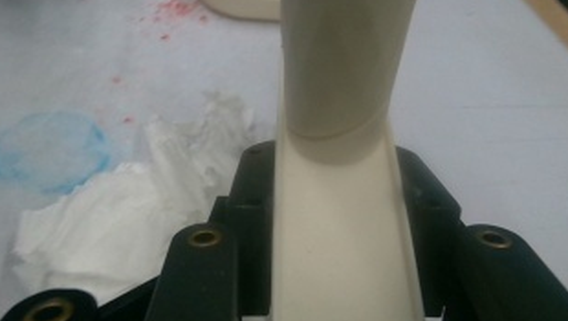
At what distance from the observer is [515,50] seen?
31.6 centimetres

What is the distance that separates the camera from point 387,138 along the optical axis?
0.312 feet

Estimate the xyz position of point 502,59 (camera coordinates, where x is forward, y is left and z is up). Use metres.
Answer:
(0.303, -0.169, 0.078)

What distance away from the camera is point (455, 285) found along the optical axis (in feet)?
0.24

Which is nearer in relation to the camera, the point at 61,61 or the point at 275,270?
the point at 275,270

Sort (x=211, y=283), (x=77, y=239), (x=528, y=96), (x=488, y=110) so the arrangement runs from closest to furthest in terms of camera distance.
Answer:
(x=211, y=283)
(x=77, y=239)
(x=488, y=110)
(x=528, y=96)

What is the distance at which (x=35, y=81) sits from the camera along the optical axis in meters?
0.20

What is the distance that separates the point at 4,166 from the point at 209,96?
0.10 metres

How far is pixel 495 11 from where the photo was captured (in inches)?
13.75

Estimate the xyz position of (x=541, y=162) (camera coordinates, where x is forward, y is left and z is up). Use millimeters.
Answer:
(240, -159, -1)

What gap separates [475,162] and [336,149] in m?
0.17

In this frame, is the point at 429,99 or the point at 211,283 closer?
the point at 211,283

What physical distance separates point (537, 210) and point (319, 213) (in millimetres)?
189

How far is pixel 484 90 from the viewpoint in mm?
274

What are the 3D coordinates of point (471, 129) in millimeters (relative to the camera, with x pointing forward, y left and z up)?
(245, -117, 19)

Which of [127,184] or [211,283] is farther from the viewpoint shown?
[127,184]

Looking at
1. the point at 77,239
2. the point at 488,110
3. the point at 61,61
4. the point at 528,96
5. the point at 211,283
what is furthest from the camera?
the point at 528,96

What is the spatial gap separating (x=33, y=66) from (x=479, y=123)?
0.26 meters

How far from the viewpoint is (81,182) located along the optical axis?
0.17 metres

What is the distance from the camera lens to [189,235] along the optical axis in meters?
0.07

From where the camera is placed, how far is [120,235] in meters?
0.15

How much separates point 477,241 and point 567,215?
0.638ft
